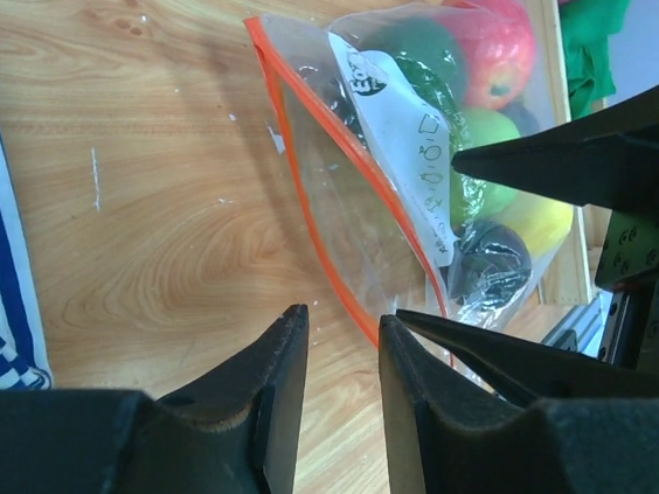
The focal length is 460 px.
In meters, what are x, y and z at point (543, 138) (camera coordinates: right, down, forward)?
(0.086, -0.044, 0.181)

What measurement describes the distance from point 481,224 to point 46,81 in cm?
23.6

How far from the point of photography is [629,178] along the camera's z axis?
17.7cm

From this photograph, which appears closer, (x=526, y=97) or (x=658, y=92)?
(x=658, y=92)

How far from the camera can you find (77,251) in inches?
6.31

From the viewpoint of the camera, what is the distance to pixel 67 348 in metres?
0.15

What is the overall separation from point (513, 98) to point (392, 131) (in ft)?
0.44

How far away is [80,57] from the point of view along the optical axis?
16.6 centimetres

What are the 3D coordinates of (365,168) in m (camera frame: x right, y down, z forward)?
(0.015, -0.032, 0.187)

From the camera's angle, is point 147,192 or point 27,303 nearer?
point 27,303

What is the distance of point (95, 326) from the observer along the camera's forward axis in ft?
0.53

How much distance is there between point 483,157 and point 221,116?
0.12 m

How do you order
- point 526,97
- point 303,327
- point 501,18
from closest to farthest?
point 303,327
point 501,18
point 526,97

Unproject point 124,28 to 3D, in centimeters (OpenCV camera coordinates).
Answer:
(-7.9, -8.4, 17.9)

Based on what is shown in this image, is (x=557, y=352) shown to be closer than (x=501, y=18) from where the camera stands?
Yes

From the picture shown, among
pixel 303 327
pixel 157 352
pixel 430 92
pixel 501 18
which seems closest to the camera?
pixel 303 327

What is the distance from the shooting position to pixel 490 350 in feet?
0.53

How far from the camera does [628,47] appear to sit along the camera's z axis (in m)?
0.68

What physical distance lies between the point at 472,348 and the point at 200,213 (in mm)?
124

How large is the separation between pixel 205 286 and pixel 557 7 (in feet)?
1.64

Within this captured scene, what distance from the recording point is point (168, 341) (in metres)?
0.18

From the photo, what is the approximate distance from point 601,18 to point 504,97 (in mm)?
310

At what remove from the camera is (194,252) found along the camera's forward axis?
194mm
